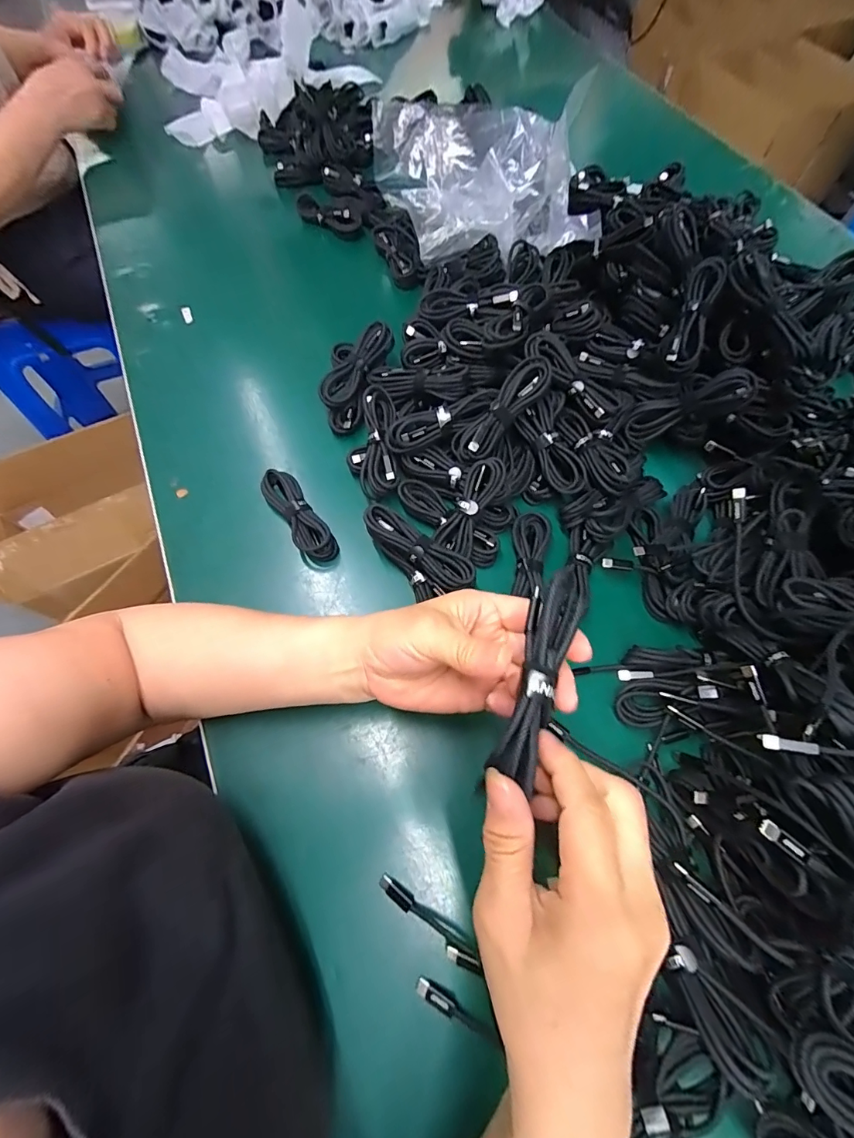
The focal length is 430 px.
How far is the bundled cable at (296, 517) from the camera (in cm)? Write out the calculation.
Edge pixels: (268, 469), (330, 564)
Real span ≈ 10.9 cm
Span in the image = √((330 − 268)² + (564 − 469)²) = 113 px
Depth = focal length × real span / span in the image = 430 × 10.9 / 113 = 41.5 cm
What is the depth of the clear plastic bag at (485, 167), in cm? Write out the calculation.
Edge pixels: (373, 168), (573, 168)
Real span ≈ 24.9 cm
Span in the image = 573 − 373 = 200 px
Depth = focal length × real span / span in the image = 430 × 24.9 / 200 = 53.5 cm
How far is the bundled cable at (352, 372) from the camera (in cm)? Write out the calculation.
Edge pixels: (382, 322), (334, 434)
Real span ≈ 12.9 cm
Span in the image = √((382 − 334)² + (434 − 322)²) = 122 px
Depth = focal length × real span / span in the image = 430 × 12.9 / 122 = 45.5 cm
